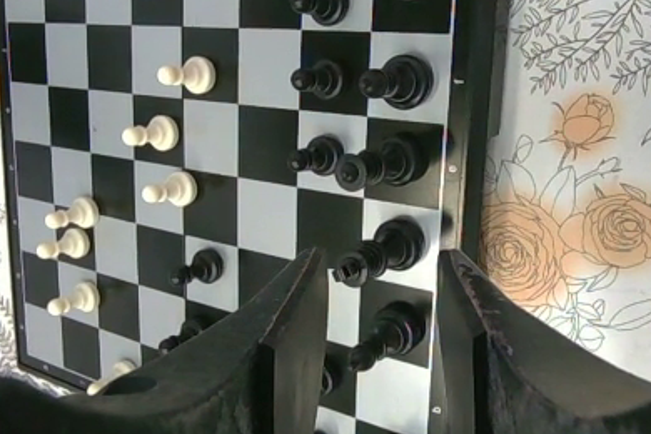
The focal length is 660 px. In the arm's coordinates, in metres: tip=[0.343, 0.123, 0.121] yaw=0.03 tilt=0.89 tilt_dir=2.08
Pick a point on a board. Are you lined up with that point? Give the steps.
Board: pixel (49, 0)
Where the gripper would land if lowered straight down: (527, 206)
Error right in the image ≈ -0.239 m
Error up in the image ≈ 0.092 m
Image right, in the arm's axes = (cos(yaw), sin(yaw)) = (cos(0.03), sin(0.03)) = (1.000, 0.030)
Image up, in the arm's axes = (-sin(yaw), cos(yaw)) = (-0.030, 1.000)
Move = error right * image right + error up * image up = -0.239 * (1.000, 0.030) + 0.092 * (-0.030, 1.000) = (-0.242, 0.085) m
Target = tip + move = (0.343, 0.123) + (-0.242, 0.085) = (0.101, 0.208) m
Distance to move = sqrt((-0.242)^2 + 0.085^2) = 0.256 m
Lined up (within 0.02 m)? 0.256 >= 0.02, so no
